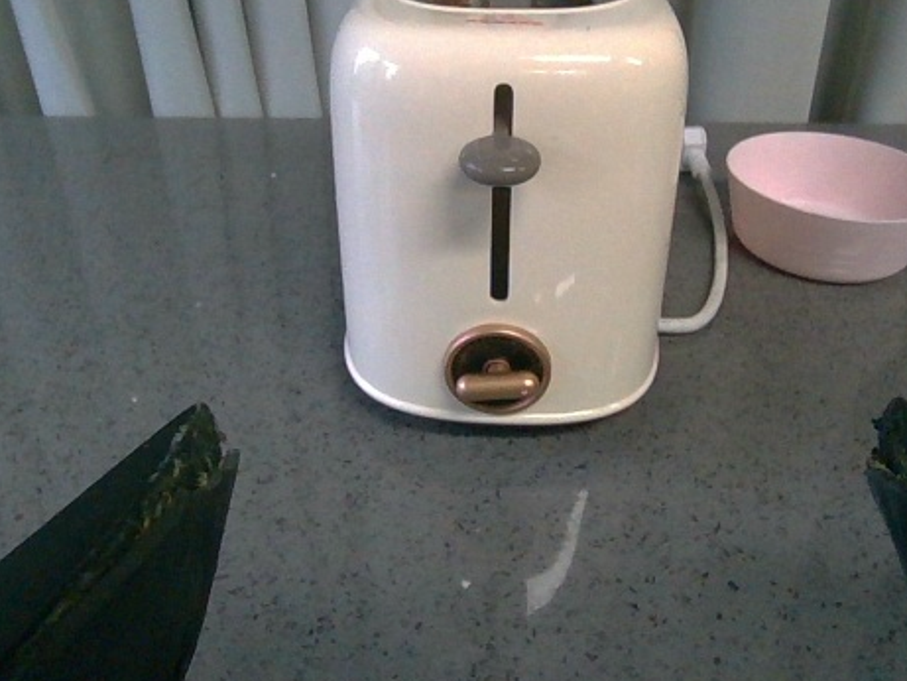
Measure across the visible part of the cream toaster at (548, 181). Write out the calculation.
Actual size ≈ 11.8 cm
Edges: (335, 181), (675, 181)
Size in the image = 675 − 335 = 340 px
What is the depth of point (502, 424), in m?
0.296
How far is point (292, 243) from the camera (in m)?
0.454
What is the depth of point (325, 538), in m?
0.271
